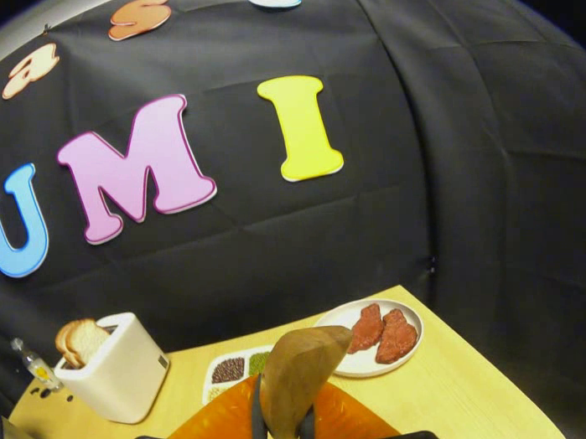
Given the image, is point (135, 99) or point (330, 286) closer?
point (135, 99)

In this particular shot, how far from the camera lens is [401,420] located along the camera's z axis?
230mm

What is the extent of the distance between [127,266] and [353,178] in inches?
24.17

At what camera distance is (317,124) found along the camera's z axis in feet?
2.08

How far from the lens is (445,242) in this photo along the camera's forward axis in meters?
0.74

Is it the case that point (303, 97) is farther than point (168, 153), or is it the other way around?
point (303, 97)

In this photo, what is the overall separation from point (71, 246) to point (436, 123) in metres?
1.04

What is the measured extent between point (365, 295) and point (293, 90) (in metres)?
0.67

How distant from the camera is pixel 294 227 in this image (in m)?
0.65

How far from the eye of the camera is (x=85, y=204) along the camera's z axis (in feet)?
1.62

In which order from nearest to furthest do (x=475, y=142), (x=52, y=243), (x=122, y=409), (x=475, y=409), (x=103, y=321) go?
(x=475, y=409), (x=122, y=409), (x=103, y=321), (x=52, y=243), (x=475, y=142)

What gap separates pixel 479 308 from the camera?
0.66 m

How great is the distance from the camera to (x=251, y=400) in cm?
8.6

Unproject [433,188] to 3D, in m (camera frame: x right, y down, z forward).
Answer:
(0.426, -0.118, 0.732)

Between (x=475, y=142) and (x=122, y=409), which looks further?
(x=475, y=142)

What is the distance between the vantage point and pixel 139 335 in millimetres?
409

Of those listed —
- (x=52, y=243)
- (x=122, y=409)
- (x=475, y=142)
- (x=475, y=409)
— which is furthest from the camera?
(x=475, y=142)

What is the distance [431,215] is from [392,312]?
0.46 metres

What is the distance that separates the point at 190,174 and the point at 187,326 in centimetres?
42.9

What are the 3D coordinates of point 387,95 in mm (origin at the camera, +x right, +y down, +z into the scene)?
(278, -422, 677)

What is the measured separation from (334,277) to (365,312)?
227 millimetres

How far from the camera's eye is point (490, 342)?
626mm

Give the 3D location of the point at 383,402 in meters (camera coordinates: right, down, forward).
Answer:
(0.132, 0.279, 0.271)
